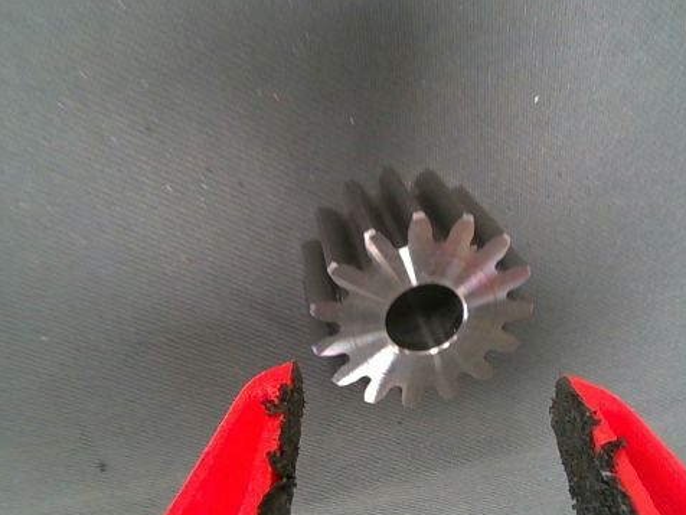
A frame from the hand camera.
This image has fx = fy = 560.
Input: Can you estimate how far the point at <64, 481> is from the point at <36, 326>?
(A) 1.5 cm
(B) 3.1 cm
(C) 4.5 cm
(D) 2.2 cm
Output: C
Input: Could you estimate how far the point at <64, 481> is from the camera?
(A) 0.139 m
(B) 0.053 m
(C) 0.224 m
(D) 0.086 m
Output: A
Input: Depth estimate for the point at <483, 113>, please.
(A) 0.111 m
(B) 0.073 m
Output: A
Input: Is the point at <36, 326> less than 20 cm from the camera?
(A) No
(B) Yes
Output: B
